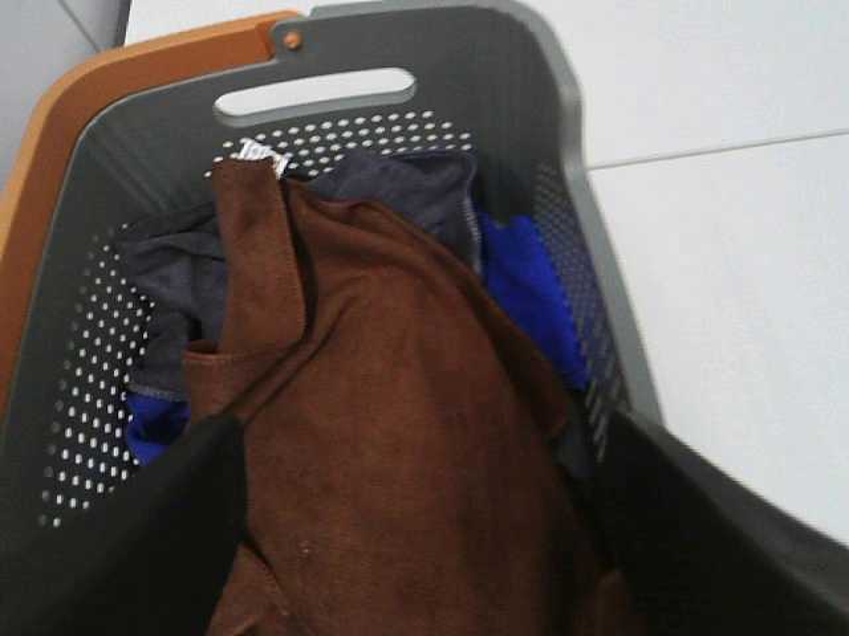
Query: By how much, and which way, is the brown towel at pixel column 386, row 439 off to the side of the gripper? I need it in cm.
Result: left: 1.5
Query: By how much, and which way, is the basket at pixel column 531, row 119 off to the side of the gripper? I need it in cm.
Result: right: 6.2
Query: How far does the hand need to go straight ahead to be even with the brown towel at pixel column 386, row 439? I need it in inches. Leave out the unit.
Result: 7.0
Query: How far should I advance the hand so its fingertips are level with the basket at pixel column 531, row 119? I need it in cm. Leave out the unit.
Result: 25.4
